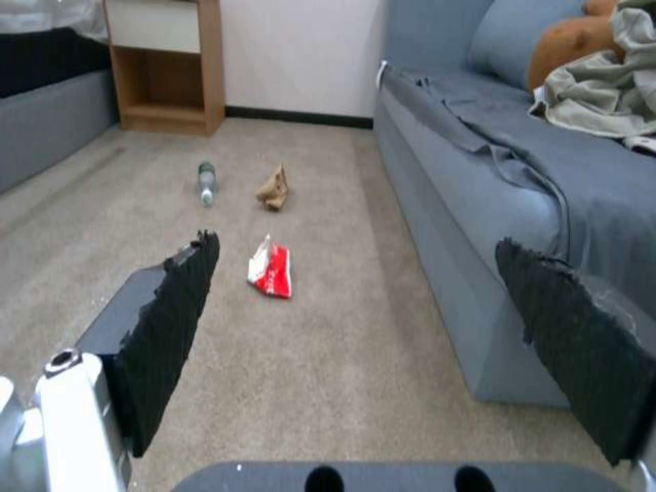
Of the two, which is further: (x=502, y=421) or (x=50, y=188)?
(x=50, y=188)

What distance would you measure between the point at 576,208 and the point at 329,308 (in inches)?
18.78

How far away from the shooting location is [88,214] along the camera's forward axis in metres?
0.964

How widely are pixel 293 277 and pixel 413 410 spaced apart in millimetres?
372

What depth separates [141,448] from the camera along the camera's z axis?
2.80 inches

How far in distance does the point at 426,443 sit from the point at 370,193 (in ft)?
2.678

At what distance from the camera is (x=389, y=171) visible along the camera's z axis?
135.1 cm

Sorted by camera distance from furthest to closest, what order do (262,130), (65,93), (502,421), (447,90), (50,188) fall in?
(262,130), (65,93), (50,188), (447,90), (502,421)

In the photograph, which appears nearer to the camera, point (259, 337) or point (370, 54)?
point (259, 337)

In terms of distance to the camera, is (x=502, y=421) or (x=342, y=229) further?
(x=342, y=229)

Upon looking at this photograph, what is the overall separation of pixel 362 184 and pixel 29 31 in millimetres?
1156

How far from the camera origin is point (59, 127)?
1.217 meters

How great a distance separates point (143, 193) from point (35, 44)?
0.565 meters

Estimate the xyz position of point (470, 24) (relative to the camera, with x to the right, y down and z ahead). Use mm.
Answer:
(656, -785, 1542)

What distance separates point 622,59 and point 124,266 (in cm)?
120.3

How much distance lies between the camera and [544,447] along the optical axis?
1.779 ft

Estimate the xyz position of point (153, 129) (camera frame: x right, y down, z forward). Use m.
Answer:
(-0.830, -0.424, 1.568)

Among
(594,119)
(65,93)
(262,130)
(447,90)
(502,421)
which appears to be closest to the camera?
(502,421)

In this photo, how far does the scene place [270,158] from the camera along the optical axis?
56.21 inches

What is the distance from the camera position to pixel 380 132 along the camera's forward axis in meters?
1.592

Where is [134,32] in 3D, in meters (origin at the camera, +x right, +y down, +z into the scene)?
(-0.825, -0.689, 1.400)

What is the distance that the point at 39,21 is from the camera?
42.47 inches

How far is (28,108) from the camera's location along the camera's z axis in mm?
1081
